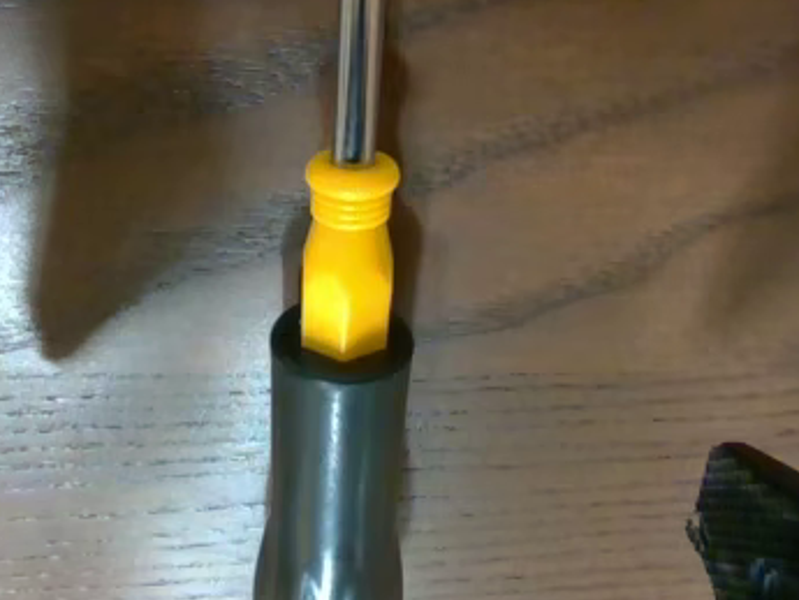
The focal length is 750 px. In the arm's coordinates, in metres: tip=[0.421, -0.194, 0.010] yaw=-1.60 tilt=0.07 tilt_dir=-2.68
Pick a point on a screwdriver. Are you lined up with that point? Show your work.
Screwdriver: pixel (330, 584)
Where the gripper would land: (329, 488)
Gap right in the picture ≈ 0.001 m
Gap up in the picture ≈ -0.020 m
Picture right, in the arm's axes = (cos(yaw), sin(yaw)) = (cos(-1.60), sin(-1.60)) = (-0.029, -1.000)
Picture up, in the arm's axes = (-sin(yaw), cos(yaw)) = (1.000, -0.029)
Move = gap right × picture right + gap up × picture up = 0.001 × (-0.029, -1.000) + (-0.020) × (1.000, -0.029) = (-0.020, 0.000) m
New position = tip + move = (0.421, -0.194) + (-0.020, 0.000) = (0.401, -0.194) m
Length of the move = √((-0.020)² + 0.000²) = 0.02000 m
Lined up (within 0.02 m)? 0.02000 ≥ 0.02, so no
